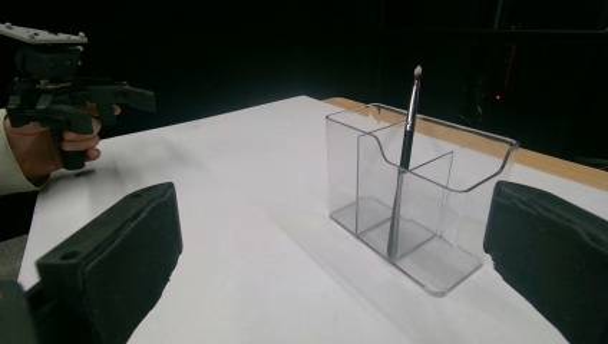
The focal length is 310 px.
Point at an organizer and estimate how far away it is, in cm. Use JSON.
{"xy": [419, 224], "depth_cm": 20.6}
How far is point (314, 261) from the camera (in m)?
0.256
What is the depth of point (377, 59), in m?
1.537
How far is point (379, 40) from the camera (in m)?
1.499
